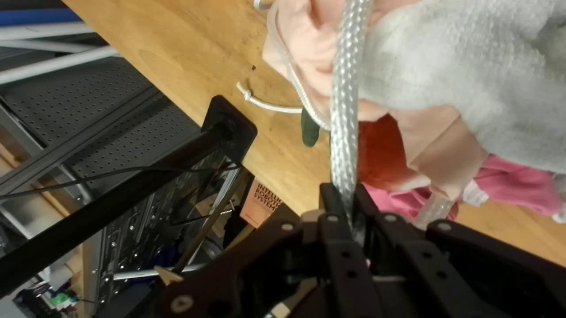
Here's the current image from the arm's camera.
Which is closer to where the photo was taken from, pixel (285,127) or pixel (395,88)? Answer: Pixel (395,88) is in front.
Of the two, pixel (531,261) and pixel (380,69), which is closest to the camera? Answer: That's pixel (531,261).
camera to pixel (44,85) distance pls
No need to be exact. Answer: It's about 1018 mm away.
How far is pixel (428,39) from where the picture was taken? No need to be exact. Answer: 154 mm.
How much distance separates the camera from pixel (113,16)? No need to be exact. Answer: Maybe 469 mm.
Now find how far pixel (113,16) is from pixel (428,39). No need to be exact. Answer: ~470 mm
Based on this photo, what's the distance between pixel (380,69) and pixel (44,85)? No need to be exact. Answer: Approximately 1181 mm.
